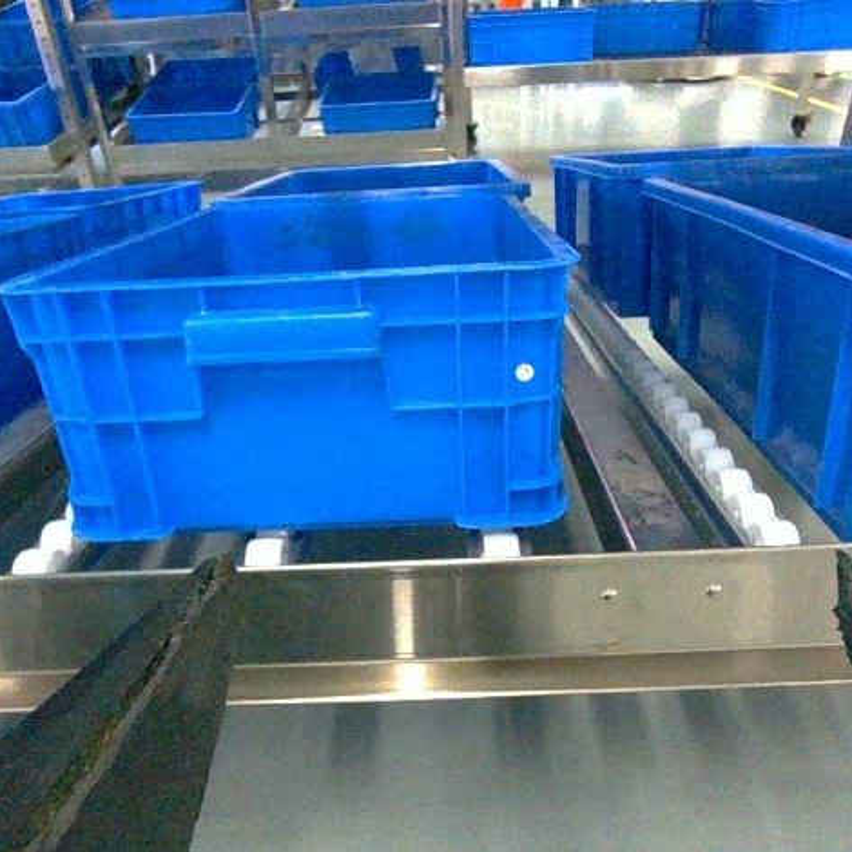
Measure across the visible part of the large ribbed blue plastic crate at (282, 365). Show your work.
Real span ≈ 28.9 cm
Edges: (41, 373), (561, 356)
Span in the image = √((561 - 41)² + (373 - 356)²) = 520 px
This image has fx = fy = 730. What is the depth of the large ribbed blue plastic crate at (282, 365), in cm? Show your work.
Distance = focal length × real span / span in the image = 730 × 28.9 / 520 = 40.6 cm
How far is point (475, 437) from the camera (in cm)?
42.3
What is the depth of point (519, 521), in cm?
44.5
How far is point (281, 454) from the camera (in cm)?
43.3
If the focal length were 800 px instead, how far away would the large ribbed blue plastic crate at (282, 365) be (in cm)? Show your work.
Distance = focal length × real span / span in the image = 800 × 28.9 / 520 = 44.5 cm
